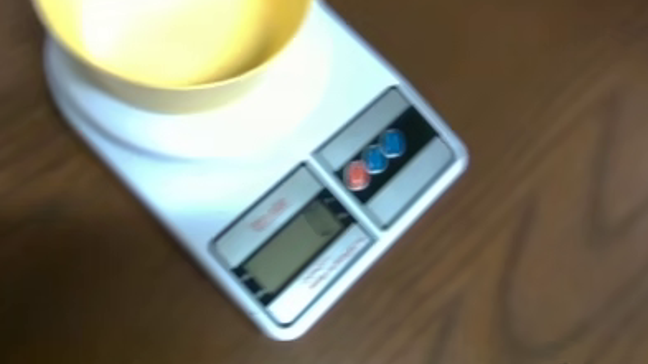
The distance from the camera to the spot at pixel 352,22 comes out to 0.348 metres.
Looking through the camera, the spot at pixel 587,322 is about 0.301 metres away.
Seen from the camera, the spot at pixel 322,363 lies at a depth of 0.261 metres.
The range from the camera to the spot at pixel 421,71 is 0.344 metres.
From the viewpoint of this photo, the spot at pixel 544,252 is 0.312 metres away.
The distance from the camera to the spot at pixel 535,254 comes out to 0.310 metres.
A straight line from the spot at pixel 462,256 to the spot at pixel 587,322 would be 0.079 metres long.
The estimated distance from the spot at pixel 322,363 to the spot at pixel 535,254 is 0.140 metres.
